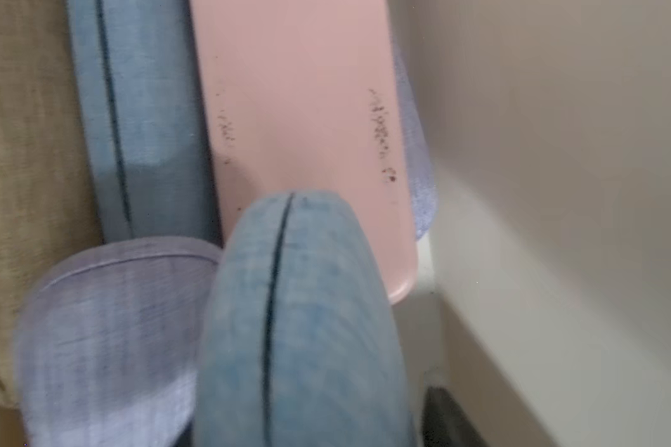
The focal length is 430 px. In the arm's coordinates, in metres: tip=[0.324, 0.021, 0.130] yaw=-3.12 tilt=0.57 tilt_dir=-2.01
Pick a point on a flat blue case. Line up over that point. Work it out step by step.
Flat blue case: at (132, 45)
Where the gripper would land: (337, 405)
Error right in the image ≈ -0.053 m
Error up in the image ≈ 0.086 m
Image right, in the arm's axes = (cos(yaw), sin(yaw)) = (cos(-3.12), sin(-3.12)) = (-1.000, -0.022)
Image up, in the arm's axes = (-sin(yaw), cos(yaw)) = (0.022, -1.000)
Move = error right · image right + error up · image up = -0.053 · (-1.000, -0.022) + 0.086 · (0.022, -1.000) = (0.055, -0.085) m
Goal = tip + move = (0.324, 0.021) + (0.055, -0.085) = (0.379, -0.064) m
Distance to move = √(0.055² + (-0.085)²) = 0.101 m
Lined up to begin with (within 0.02 m)? 0.101 ≥ 0.02, so no
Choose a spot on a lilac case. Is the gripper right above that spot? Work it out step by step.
Lilac case: at (103, 361)
Where the gripper would land: (337, 405)
Error right in the image ≈ -0.054 m
Error up in the image ≈ 0.004 m
Image right, in the arm's axes = (cos(yaw), sin(yaw)) = (cos(-3.12), sin(-3.12)) = (-1.000, -0.022)
Image up, in the arm's axes = (-sin(yaw), cos(yaw)) = (0.022, -1.000)
Move = error right · image right + error up · image up = -0.054 · (-1.000, -0.022) + 0.004 · (0.022, -1.000) = (0.054, -0.003) m
Goal = tip + move = (0.324, 0.021) + (0.054, -0.003) = (0.378, 0.018) m
Distance to move = √(0.054² + (-0.003)²) = 0.054 m
Lined up (within 0.02 m)? 0.054 ≥ 0.02, so no
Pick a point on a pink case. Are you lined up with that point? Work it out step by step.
Pink case: at (295, 45)
Where the gripper would land: (337, 405)
Error right in the image ≈ -0.002 m
Error up in the image ≈ 0.090 m
Image right, in the arm's axes = (cos(yaw), sin(yaw)) = (cos(-3.12), sin(-3.12)) = (-1.000, -0.022)
Image up, in the arm's axes = (-sin(yaw), cos(yaw)) = (0.022, -1.000)
Move = error right · image right + error up · image up = -0.002 · (-1.000, -0.022) + 0.090 · (0.022, -1.000) = (0.004, -0.090) m
Goal = tip + move = (0.324, 0.021) + (0.004, -0.090) = (0.328, -0.069) m
Distance to move = √(0.004² + (-0.090)²) = 0.090 m
Lined up (within 0.02 m)? 0.090 ≥ 0.02, so no
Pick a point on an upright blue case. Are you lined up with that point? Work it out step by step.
Upright blue case: at (302, 375)
Where the gripper would land: (337, 405)
Error right in the image ≈ -0.015 m
Error up in the image ≈ 0.020 m
Image right, in the arm's axes = (cos(yaw), sin(yaw)) = (cos(-3.12), sin(-3.12)) = (-1.000, -0.022)
Image up, in the arm's axes = (-sin(yaw), cos(yaw)) = (0.022, -1.000)
Move = error right · image right + error up · image up = -0.015 · (-1.000, -0.022) + 0.020 · (0.022, -1.000) = (0.015, -0.020) m
Goal = tip + move = (0.324, 0.021) + (0.015, -0.020) = (0.339, 0.001) m
Distance to move = √(0.015² + (-0.020)²) = 0.025 m
Lined up (within 0.02 m)? 0.025 ≥ 0.02, so no
